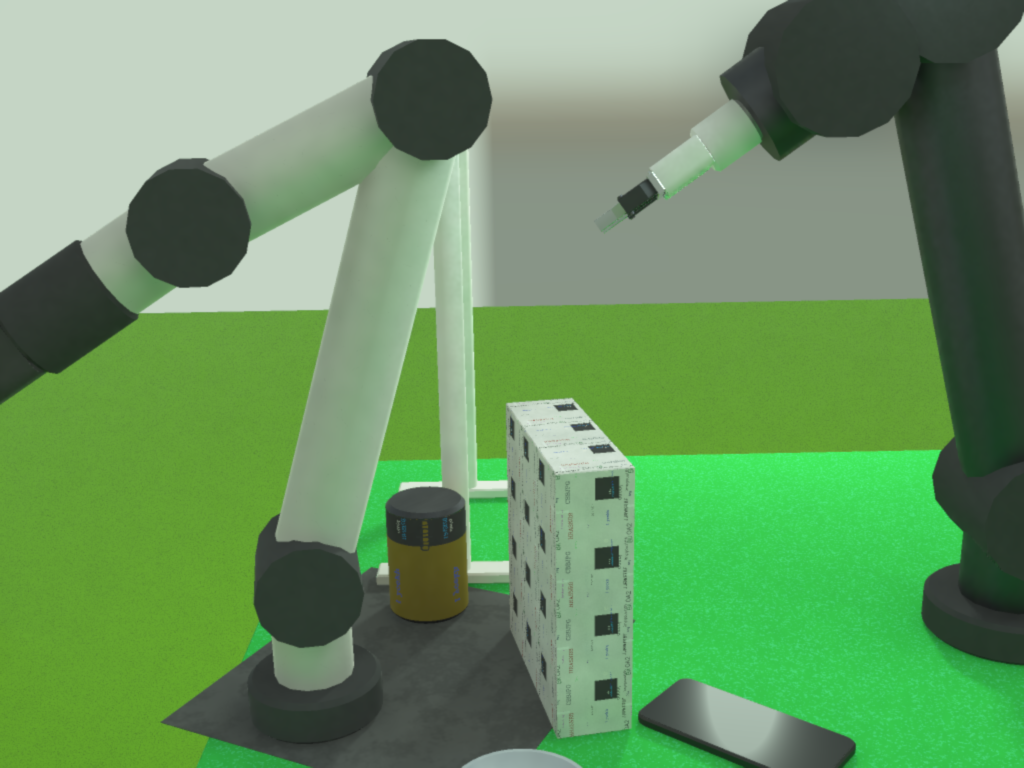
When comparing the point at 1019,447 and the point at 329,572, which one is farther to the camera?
the point at 1019,447

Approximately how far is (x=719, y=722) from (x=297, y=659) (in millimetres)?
327

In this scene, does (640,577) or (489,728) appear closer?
(489,728)

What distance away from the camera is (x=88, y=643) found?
234.2 centimetres

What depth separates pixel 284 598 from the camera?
0.84 metres

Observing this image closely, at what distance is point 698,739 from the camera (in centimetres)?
85.6

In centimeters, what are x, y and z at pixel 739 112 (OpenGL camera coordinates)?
(17.5, 20.9, -87.9)

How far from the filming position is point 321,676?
0.88 m

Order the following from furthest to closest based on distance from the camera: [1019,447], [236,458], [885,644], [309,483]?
[236,458] > [885,644] > [1019,447] > [309,483]

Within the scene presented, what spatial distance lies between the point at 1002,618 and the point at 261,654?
64.0 centimetres

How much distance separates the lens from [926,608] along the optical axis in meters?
1.02

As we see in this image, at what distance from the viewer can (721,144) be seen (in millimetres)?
883

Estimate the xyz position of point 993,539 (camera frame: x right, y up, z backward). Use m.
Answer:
(0.397, -0.128, -0.941)

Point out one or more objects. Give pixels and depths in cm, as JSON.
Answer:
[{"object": "phone", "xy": [743, 729], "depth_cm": 86.7}]

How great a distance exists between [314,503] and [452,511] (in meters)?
0.21

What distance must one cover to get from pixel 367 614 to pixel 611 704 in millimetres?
293

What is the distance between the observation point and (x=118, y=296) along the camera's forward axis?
0.78 metres

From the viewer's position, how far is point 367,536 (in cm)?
125.0
